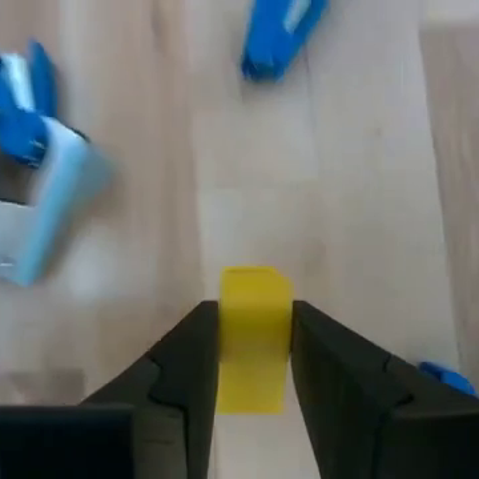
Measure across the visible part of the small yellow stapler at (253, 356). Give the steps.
Physical size ~ 3.7 cm
Edges: (252, 412), (256, 266)
Size in pixels = sqrt((256 - 252)**2 + (412 - 266)**2) = 146 px
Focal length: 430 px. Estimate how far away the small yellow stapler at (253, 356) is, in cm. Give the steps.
Depth = focal length * physical size / size in pixels = 430 * 3.7 / 146 = 10.9 cm
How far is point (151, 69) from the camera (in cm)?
15.7
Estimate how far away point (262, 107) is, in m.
0.157
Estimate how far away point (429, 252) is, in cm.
15.4
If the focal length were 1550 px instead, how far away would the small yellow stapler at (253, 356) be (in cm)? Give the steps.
Depth = focal length * physical size / size in pixels = 1550 * 3.7 / 146 = 39.3 cm
